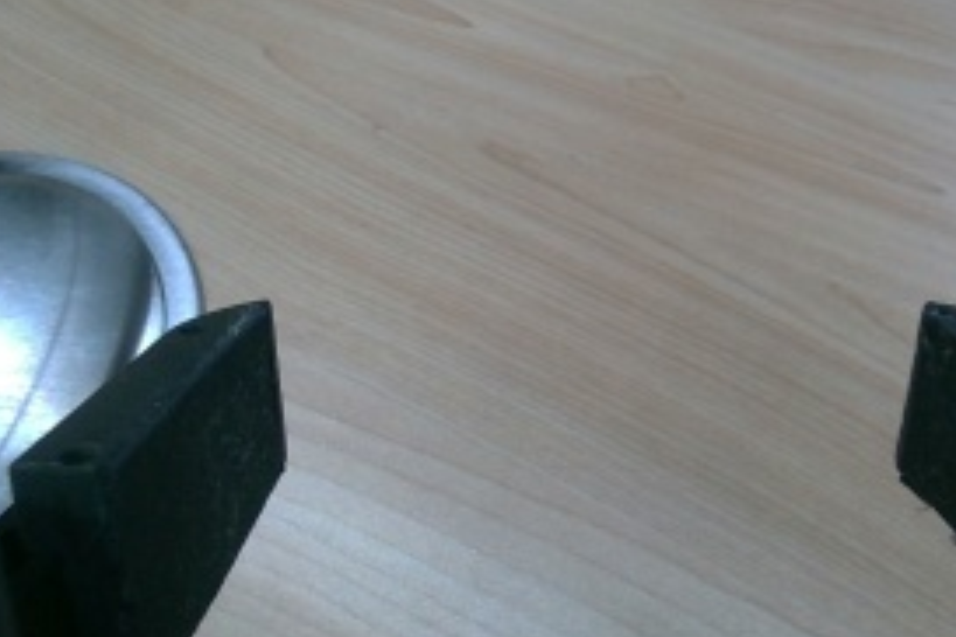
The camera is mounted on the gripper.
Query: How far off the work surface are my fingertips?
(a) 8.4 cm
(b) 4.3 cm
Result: (a) 8.4 cm
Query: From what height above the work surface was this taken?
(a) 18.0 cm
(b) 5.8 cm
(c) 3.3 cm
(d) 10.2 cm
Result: (a) 18.0 cm
